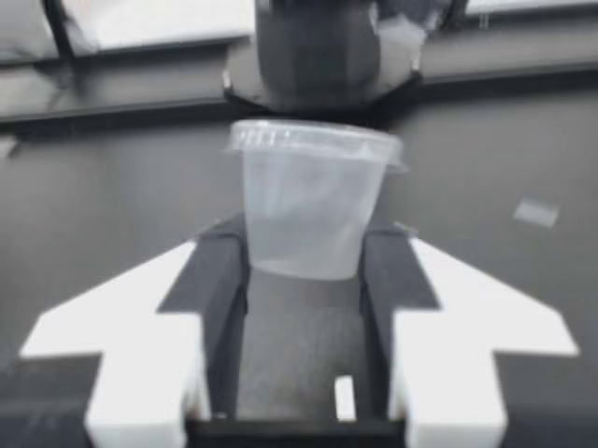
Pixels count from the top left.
> I want to know how far the spot at pixel (20, 134) is from the camera. (Unit: cm)
63.5 cm
> Tell me whether the spot at pixel (337, 95) is closer to the camera than the spot at pixel (559, 176). Write 1 for yes and 0 for no.
0
> Please report the distance between the lens and the spot at pixel (464, 87). (Unit: cm)
59.2 cm
> What's the camera depth reading for the spot at pixel (322, 95), in cm?
56.8 cm
> So how far away from us is the spot at pixel (255, 365) in this picture, in cm?
34.3 cm
